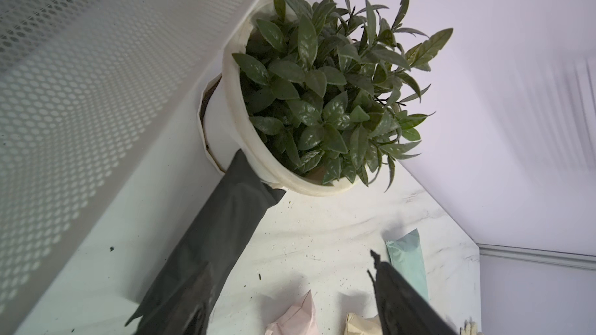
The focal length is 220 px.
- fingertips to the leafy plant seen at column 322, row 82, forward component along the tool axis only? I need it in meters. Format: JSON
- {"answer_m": 0.072}
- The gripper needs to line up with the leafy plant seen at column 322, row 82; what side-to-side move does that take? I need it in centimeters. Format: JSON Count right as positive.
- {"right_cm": 1.4}
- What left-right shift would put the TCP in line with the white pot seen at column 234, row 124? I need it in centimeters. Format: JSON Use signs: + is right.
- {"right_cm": -4.2}
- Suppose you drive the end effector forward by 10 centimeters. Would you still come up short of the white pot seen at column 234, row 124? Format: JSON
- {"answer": false}
